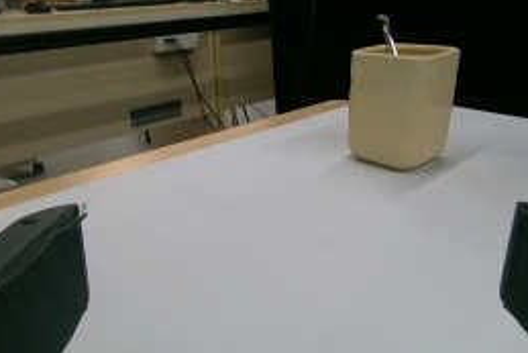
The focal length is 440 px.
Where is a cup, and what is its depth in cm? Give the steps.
Location: (402, 86)
Endpoints: (348, 103), (452, 110)
Apparent size = √((452 − 348)² + (110 − 103)²) = 104 px
True size ≈ 10.0 cm
Distance from the camera = focal length × true size ÷ apparent size = 440 × 10.0 ÷ 104 = 42.3 cm
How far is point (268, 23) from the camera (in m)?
1.49
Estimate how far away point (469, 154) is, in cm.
46.8
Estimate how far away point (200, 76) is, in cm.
167.6
